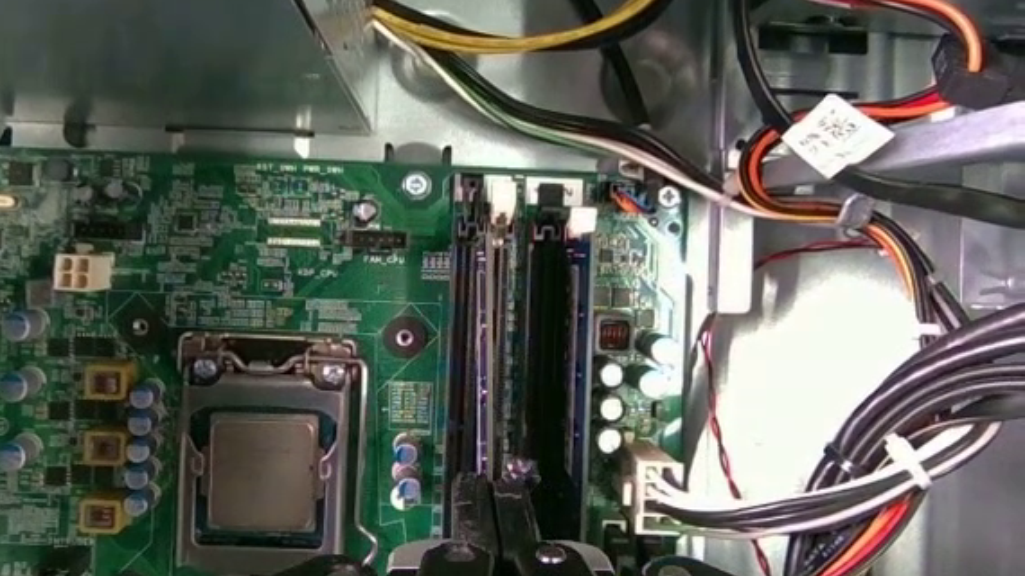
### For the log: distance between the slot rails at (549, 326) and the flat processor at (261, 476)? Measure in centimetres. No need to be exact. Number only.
9

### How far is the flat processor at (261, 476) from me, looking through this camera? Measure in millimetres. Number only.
195

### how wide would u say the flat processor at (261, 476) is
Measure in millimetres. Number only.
30

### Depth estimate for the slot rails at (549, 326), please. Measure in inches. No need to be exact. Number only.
8

